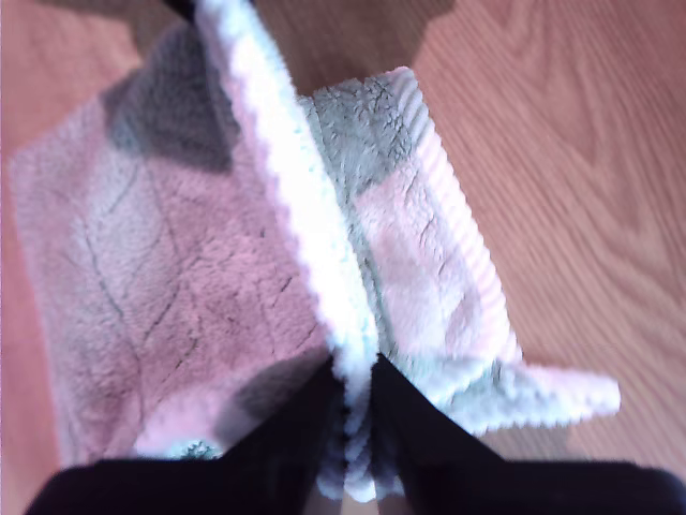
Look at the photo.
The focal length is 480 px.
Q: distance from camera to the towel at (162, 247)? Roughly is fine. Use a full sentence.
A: Looking through the camera, the towel at (162, 247) is about 16 cm away.
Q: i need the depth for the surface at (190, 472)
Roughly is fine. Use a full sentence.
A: The surface at (190, 472) appears at a camera distance of 6 cm.
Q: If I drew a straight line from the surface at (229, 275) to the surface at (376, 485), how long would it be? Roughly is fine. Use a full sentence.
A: The surface at (229, 275) and the surface at (376, 485) sit about 8 cm from each other.
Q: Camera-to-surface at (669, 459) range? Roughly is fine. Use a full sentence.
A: The surface at (669, 459) sits 20 cm from the camera.
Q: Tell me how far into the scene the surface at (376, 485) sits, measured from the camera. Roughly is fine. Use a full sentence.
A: The estimated depth of the surface at (376, 485) from the camera is 11 cm.
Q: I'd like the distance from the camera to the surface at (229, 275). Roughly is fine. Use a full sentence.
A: From the lens, the surface at (229, 275) is about 15 cm away.
